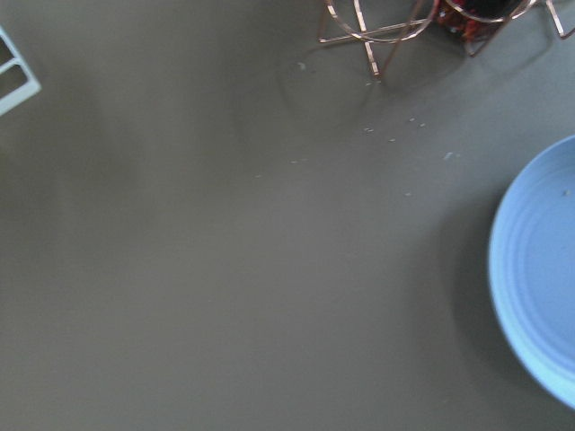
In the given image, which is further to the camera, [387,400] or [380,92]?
[380,92]

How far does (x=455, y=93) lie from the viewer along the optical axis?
14.53 inches

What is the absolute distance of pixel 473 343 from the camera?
336 mm

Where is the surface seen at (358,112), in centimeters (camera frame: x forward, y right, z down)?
(36.3, 6.2, -9.1)

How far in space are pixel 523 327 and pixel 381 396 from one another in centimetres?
12.6

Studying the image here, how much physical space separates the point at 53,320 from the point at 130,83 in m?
0.20

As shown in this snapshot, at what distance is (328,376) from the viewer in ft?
1.07

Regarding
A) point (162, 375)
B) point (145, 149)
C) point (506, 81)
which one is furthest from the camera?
point (506, 81)

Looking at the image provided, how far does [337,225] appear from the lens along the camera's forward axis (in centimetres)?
34.6

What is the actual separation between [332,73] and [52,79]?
0.793 ft

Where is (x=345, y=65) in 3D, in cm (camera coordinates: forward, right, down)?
(36.9, 5.1, -13.4)

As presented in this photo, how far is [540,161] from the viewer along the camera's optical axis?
33.6 centimetres

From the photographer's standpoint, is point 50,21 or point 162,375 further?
point 50,21

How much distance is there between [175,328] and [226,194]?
0.11m

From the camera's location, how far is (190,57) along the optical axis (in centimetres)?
36.5

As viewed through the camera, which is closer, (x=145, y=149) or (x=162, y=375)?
(x=162, y=375)

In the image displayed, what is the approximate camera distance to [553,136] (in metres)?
0.37

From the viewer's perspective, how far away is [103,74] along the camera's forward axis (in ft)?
1.18

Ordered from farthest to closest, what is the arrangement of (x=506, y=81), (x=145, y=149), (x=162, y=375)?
(x=506, y=81) > (x=145, y=149) > (x=162, y=375)

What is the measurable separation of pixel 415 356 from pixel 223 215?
19.1 centimetres

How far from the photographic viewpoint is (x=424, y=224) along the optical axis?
13.77 inches

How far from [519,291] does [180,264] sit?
0.28m

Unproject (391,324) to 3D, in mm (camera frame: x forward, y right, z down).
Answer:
(336, 83, 86)
